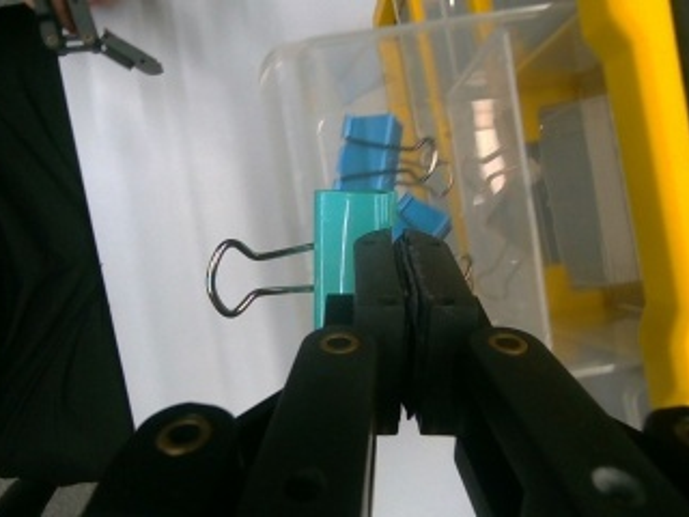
how far point (610, 37) from point (113, 227)
I need it in cm.
Around 40.7 centimetres
how far point (197, 216) from point (57, 470)
I need it in cm.
Around 31.6 centimetres
how far point (29, 341) from point (233, 190)
I need it in cm.
Around 25.5 centimetres
Tell me the distance from the viewpoint to point (610, 37). I need it in cm.
Around 13.4 centimetres
Work out how far point (504, 33) is from the camera's viewpoint. I need it in cm.
Around 14.8 centimetres
I need to know: is point (113, 227) nearer the camera than point (57, 470) is?
Yep
Camera-to-point (197, 216) range? I need it in cm.
Around 42.7 centimetres
I want to know how far point (29, 341) is from the camera. I need it in cm.
Around 46.4 centimetres
